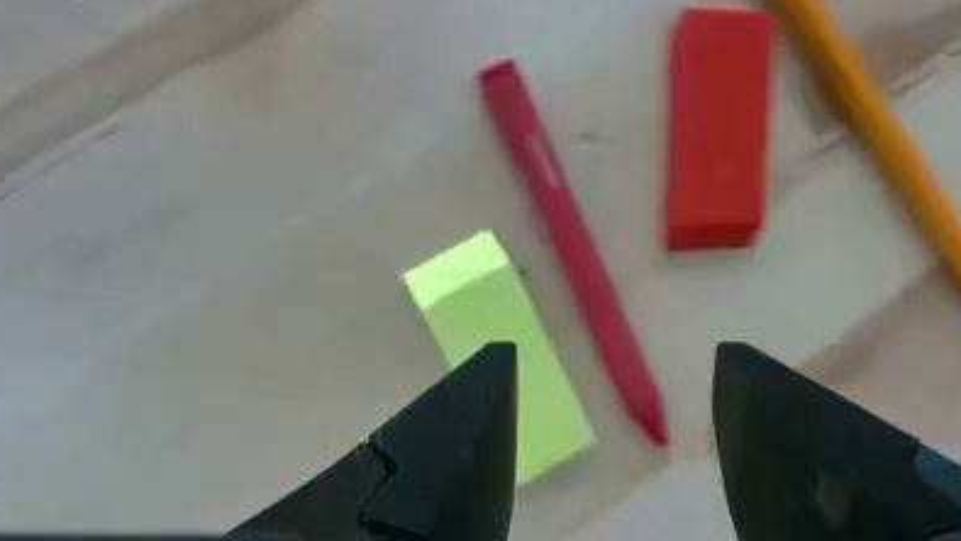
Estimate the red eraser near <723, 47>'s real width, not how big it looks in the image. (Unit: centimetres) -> about 2.1 centimetres
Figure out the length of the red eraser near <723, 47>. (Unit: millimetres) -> about 49 millimetres
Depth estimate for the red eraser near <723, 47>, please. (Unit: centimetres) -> about 16.2 centimetres
